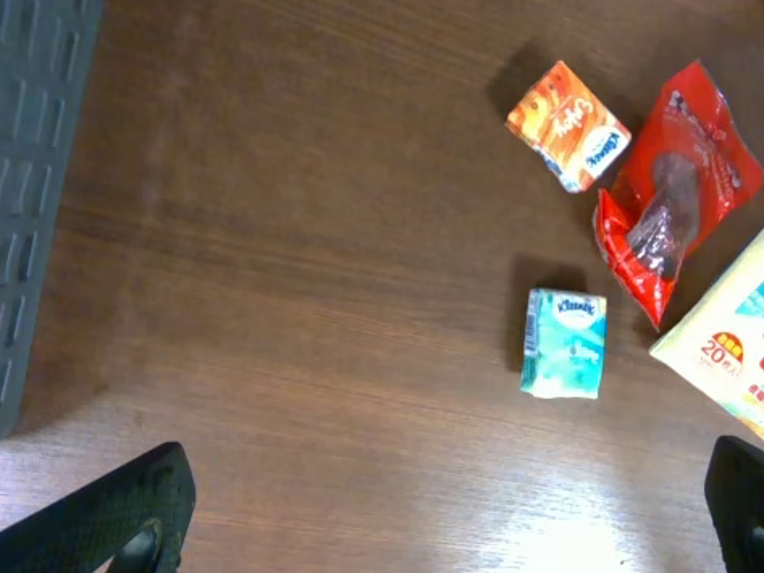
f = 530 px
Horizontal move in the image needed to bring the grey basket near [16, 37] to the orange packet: right.
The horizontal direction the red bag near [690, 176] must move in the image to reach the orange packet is left.
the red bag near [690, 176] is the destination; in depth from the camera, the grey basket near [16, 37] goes farther
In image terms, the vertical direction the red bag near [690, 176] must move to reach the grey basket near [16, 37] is up.
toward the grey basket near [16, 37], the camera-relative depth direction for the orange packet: closer
